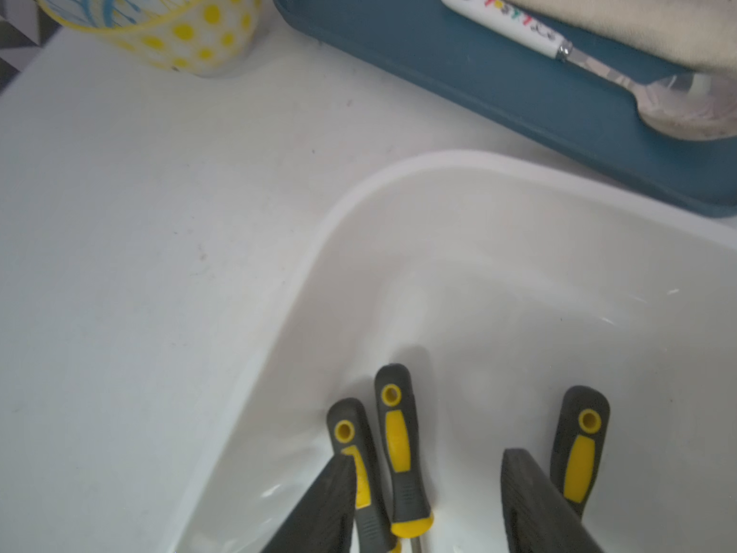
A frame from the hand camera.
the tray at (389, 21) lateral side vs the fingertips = left
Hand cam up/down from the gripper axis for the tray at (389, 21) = up
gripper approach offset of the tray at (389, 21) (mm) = 169
